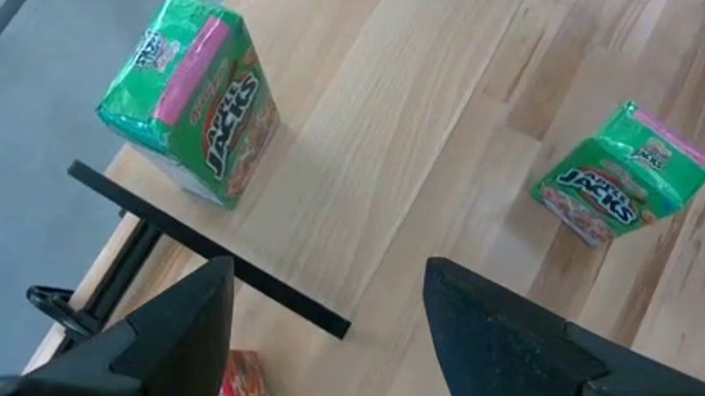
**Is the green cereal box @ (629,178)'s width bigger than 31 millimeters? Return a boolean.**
true

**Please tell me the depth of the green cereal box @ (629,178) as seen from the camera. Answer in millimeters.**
about 336 millimeters

